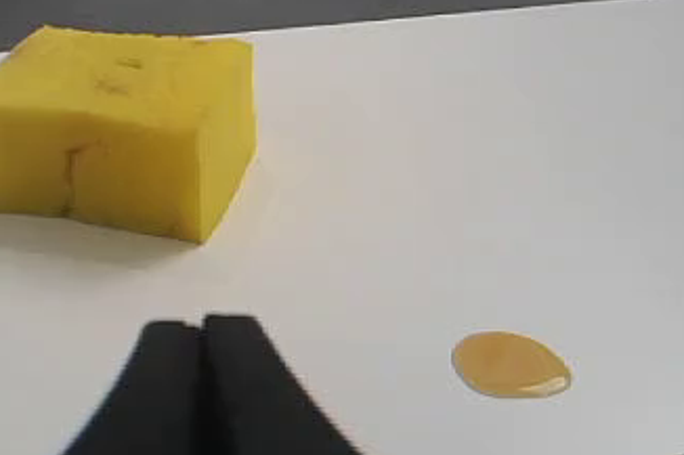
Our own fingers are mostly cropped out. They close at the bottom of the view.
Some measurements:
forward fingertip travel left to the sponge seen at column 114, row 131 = 13.5 in
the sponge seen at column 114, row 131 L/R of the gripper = left
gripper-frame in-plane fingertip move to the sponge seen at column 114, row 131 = left 1.4 in and down 3.2 in
